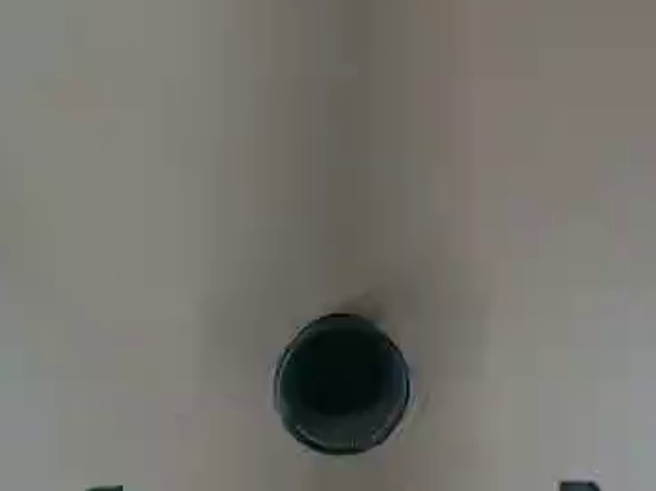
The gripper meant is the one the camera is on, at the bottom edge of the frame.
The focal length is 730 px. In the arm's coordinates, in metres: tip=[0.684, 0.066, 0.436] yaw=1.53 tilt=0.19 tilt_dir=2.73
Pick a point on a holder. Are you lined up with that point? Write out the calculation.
Holder: pixel (343, 380)
Spot straight below the gripper: (345, 336)
Gap right in the picture ≈ -0.002 m
Gap up in the picture ≈ -0.034 m
Picture right, in the arm's axes = (cos(yaw), sin(yaw)) = (cos(1.53), sin(1.53)) = (0.041, 0.999)
Picture up, in the arm's axes = (-sin(yaw), cos(yaw)) = (-0.999, 0.041)
Move = gap right × picture right + gap up × picture up = -0.002 × (0.041, 0.999) + (-0.034) × (-0.999, 0.041) = (0.034, -0.003) m
New position = tip + move = (0.684, 0.066) + (0.034, -0.003) = (0.718, 0.063) m
Distance to move = √(0.034² + (-0.003)²) = 0.034 m
Lined up (within 0.02 m)? 0.034 ≥ 0.02, so no
